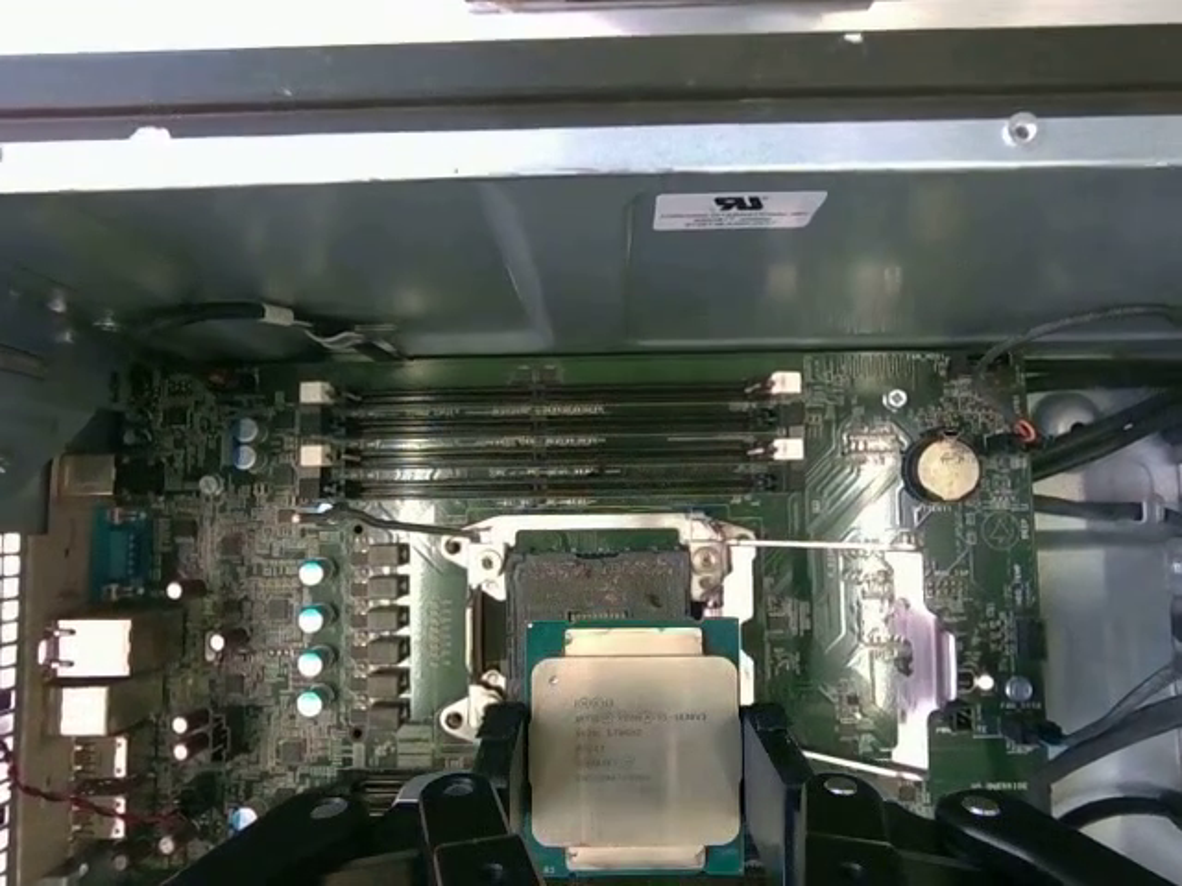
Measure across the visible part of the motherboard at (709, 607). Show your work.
Actual size ≈ 28.3 cm
Edge pixels: (128, 625), (1036, 597)
Apparent size = √((1036 - 128)² + (625 - 597)²) = 908 px
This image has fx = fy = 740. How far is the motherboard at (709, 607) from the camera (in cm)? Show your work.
Depth = focal length × actual size / apparent size = 740 × 28.3 / 908 = 23.1 cm
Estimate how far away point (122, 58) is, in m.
0.098
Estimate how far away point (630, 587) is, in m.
0.235
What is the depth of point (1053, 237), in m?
0.148
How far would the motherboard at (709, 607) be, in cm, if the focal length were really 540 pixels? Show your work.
Depth = focal length × actual size / apparent size = 540 × 28.3 / 908 = 16.8 cm
